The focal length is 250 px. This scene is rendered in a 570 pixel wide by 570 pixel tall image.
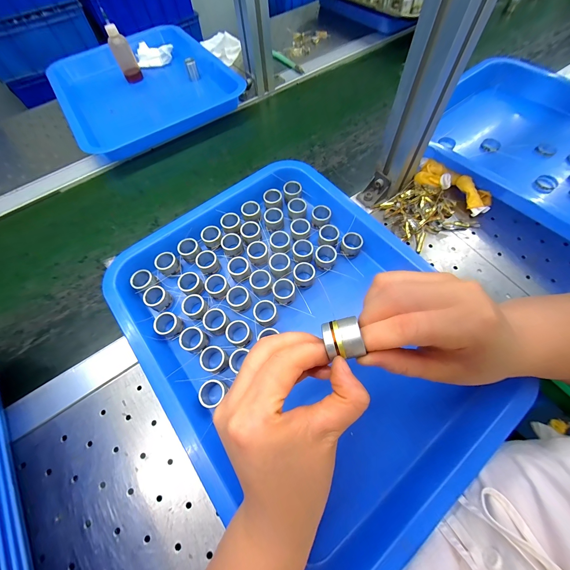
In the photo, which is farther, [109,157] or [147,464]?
[109,157]

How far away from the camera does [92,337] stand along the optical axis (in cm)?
30.6

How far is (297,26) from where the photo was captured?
0.640 meters

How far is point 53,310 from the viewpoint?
0.320 meters

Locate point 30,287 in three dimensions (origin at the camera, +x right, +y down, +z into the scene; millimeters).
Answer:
(-336, 4, 337)

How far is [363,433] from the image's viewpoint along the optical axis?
24.5cm

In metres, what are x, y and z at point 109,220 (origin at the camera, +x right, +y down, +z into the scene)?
(-0.262, -0.095, 0.380)

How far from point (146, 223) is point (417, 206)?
0.385m

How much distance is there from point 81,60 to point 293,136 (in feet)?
1.705

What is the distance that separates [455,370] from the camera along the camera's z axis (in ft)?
0.514

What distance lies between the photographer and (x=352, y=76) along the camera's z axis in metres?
0.538

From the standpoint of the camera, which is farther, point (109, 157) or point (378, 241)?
point (109, 157)

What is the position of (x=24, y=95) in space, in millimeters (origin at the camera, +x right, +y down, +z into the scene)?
(-1145, -833, 1117)

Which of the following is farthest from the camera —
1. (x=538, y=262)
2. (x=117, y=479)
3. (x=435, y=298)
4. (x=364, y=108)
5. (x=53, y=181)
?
(x=364, y=108)

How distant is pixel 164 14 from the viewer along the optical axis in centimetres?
119.4

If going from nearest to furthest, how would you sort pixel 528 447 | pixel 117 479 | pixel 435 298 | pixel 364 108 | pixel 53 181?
1. pixel 435 298
2. pixel 528 447
3. pixel 117 479
4. pixel 53 181
5. pixel 364 108

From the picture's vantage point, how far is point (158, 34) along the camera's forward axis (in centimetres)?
58.0

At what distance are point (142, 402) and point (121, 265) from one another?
0.498ft

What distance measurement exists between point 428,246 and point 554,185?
0.699ft

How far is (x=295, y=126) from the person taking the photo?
1.512 ft

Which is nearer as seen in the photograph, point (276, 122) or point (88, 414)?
point (88, 414)

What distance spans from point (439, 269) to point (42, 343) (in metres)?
0.490

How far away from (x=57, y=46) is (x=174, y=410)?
1.662 meters
